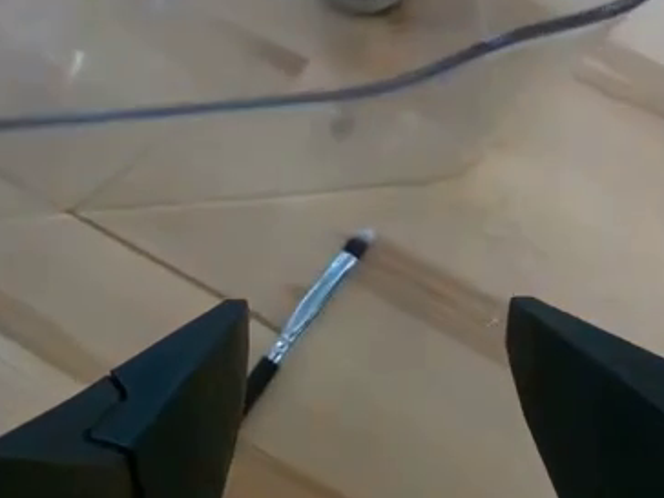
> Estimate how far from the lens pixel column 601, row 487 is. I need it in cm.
Roughly 8.0 centimetres
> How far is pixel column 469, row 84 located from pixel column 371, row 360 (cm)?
Roughly 10.1 centimetres
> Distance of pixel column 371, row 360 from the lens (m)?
Roughly 0.189 metres
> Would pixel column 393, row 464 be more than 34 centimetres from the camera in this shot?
No
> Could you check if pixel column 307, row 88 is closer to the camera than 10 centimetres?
No
